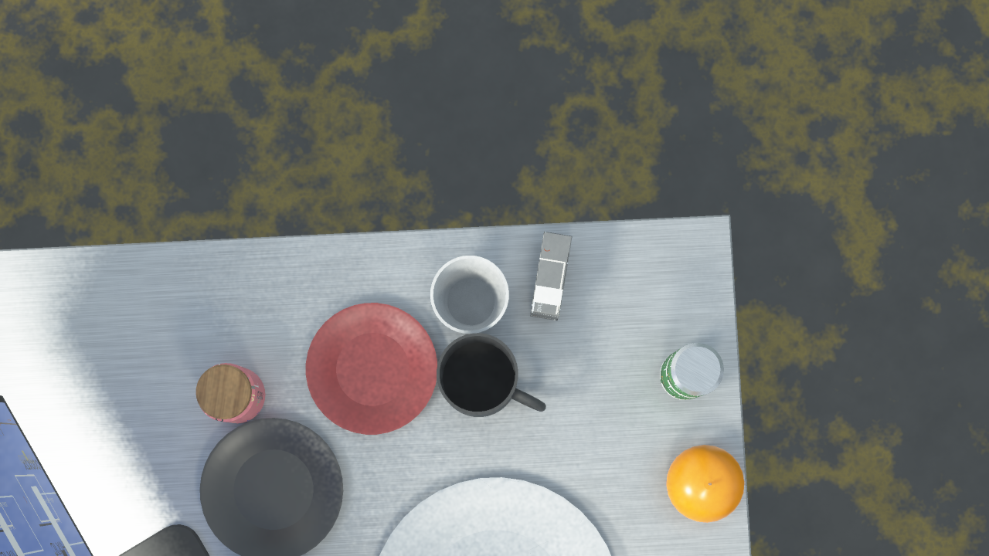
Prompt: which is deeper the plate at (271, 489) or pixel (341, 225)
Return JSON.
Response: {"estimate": "pixel (341, 225)"}

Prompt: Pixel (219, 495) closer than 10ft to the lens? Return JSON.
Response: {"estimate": true}

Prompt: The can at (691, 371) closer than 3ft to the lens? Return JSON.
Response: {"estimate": false}

